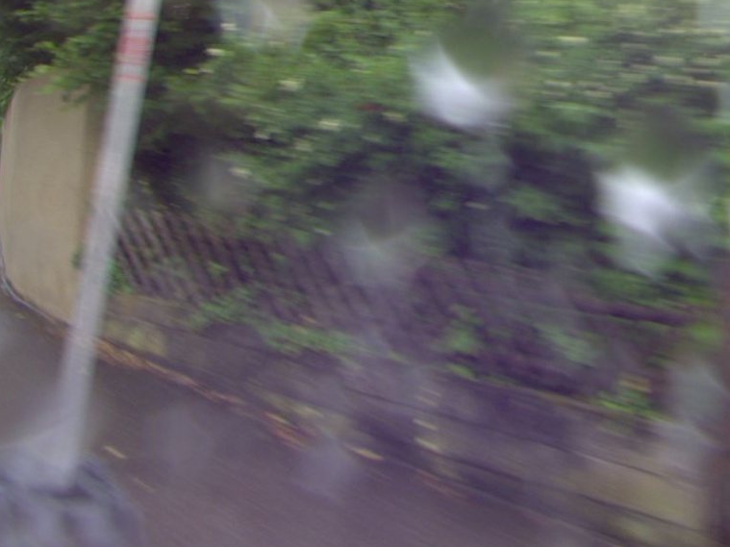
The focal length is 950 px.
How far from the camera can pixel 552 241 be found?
518 centimetres

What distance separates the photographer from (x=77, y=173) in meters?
7.47

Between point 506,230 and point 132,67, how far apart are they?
339 cm

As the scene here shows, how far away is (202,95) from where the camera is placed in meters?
6.29

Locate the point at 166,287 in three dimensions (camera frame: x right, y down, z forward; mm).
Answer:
(-1312, 79, 6841)

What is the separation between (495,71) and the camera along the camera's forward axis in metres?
4.78

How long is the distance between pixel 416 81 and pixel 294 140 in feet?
3.99

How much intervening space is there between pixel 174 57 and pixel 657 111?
4011mm

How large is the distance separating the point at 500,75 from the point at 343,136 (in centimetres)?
126

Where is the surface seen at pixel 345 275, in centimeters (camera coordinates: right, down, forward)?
(-10, 1, 577)

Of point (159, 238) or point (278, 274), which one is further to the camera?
point (159, 238)

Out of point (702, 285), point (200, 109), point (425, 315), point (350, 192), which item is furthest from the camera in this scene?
point (200, 109)

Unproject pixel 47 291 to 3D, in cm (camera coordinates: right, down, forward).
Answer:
(-237, 11, 783)

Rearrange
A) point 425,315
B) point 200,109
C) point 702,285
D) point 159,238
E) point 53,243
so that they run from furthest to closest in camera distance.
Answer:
point 53,243, point 159,238, point 200,109, point 425,315, point 702,285

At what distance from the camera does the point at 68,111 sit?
22.8 ft

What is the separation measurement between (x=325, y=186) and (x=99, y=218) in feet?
7.13

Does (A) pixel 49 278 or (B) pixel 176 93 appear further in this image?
(A) pixel 49 278

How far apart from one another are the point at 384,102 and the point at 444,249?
36.2 inches

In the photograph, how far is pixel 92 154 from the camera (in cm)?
744

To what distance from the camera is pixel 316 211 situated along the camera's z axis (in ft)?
19.6

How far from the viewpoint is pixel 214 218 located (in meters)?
7.23

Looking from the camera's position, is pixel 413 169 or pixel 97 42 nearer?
pixel 413 169

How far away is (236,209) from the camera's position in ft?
23.7
